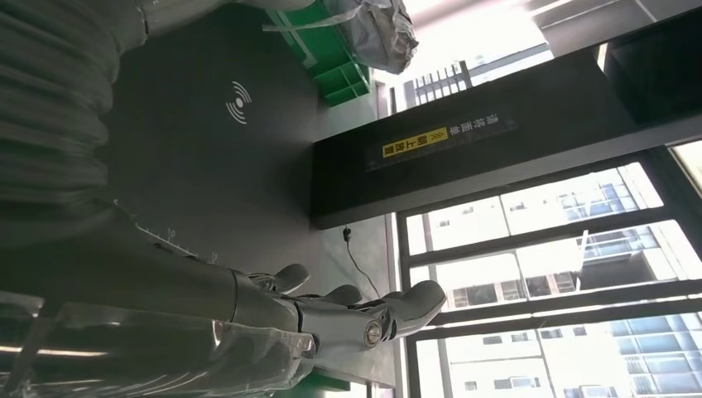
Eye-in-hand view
Q: Give the depth of the surface at (153, 46) relative to the camera. Tell me briefly.
A: I'd say 33.1 centimetres.
